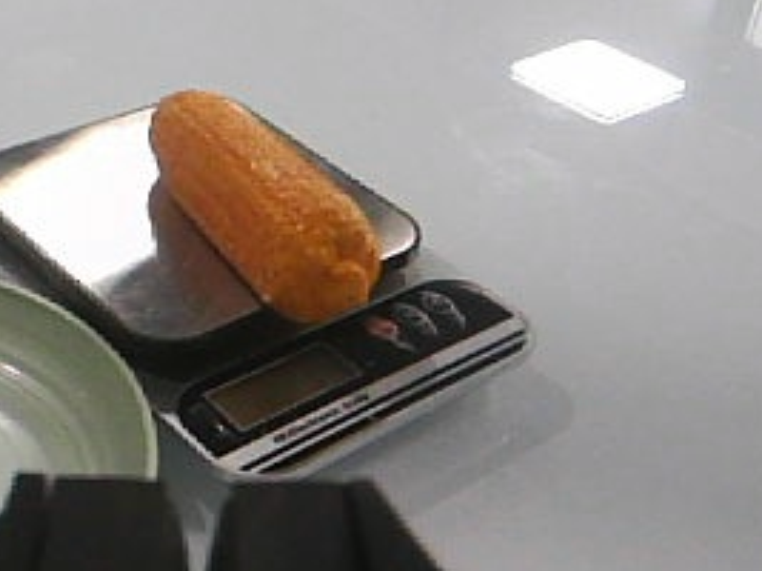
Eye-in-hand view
The camera sees the corn at a depth of 476 millimetres.
Edge to edge, the corn spans 46 millimetres.
